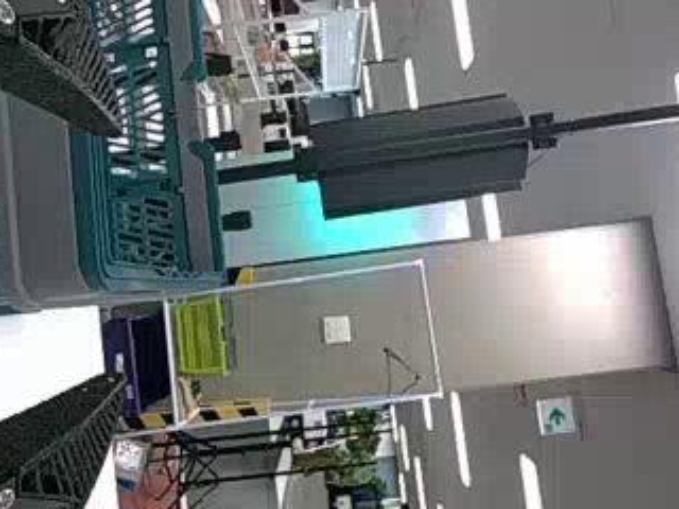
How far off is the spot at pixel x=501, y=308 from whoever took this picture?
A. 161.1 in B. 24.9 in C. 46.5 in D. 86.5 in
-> D. 86.5 in
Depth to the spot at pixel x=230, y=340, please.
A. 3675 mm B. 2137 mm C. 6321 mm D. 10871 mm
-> B. 2137 mm
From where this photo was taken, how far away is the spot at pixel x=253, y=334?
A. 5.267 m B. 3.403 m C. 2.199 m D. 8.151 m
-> C. 2.199 m
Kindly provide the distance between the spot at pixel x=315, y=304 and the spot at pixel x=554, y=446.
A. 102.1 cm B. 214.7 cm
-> B. 214.7 cm
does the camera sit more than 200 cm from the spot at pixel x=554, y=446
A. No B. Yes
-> B. Yes
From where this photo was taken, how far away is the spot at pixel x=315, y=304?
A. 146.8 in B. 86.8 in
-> B. 86.8 in
